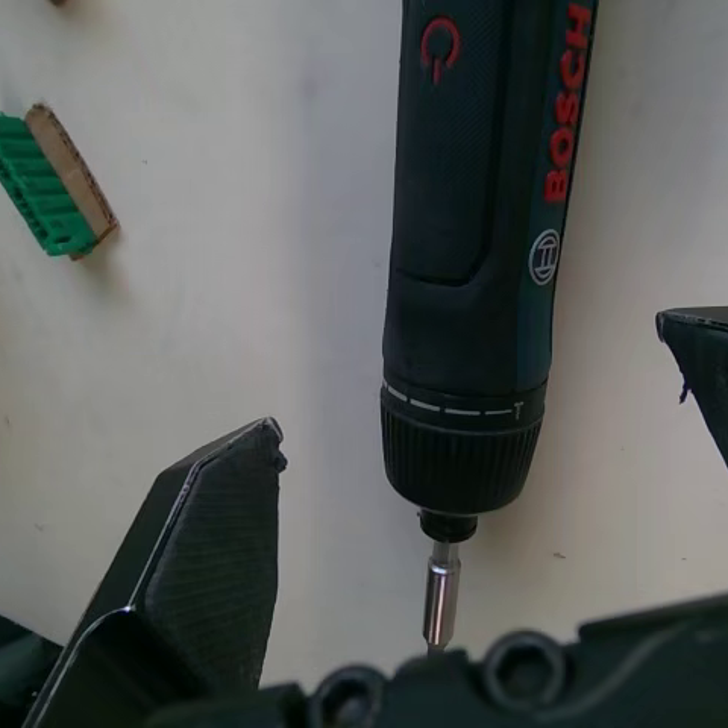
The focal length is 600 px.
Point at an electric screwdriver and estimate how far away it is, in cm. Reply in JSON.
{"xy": [484, 228], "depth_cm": 10.9}
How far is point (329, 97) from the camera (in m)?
0.147
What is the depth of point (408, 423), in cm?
12.8
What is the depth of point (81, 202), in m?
0.184
